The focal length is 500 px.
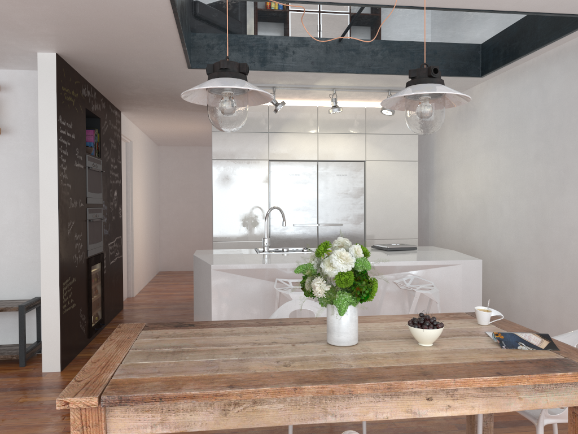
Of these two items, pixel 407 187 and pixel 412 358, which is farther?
pixel 407 187

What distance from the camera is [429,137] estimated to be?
6177mm

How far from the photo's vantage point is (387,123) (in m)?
5.83

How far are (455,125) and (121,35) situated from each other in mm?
3610

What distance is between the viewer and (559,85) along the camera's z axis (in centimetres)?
379

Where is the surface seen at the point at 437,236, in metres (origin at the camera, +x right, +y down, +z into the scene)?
(1.77, 0.23, 5.97)

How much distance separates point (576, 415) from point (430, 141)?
4.71 meters

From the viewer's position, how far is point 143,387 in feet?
5.20

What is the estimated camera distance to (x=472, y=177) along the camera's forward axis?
5.12 meters

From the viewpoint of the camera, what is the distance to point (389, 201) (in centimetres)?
585

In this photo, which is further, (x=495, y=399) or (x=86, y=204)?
(x=86, y=204)

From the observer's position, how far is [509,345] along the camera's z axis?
202cm

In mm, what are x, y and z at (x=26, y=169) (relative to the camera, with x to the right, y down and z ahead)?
(-2314, -416, 4417)

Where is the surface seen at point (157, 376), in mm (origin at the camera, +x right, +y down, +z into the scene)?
(-443, 538, 1689)

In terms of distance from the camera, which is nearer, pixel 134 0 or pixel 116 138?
pixel 134 0

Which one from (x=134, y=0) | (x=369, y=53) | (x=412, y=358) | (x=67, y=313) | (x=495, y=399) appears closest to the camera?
(x=495, y=399)

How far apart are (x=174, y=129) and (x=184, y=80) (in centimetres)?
312

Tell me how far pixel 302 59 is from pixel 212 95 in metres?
2.70

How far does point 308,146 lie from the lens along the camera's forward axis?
572cm

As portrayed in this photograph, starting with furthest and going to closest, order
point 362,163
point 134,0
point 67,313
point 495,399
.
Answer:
point 362,163 → point 67,313 → point 134,0 → point 495,399

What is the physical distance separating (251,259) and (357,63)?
202 centimetres

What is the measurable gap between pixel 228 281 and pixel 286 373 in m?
2.08

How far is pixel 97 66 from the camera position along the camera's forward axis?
14.1 ft
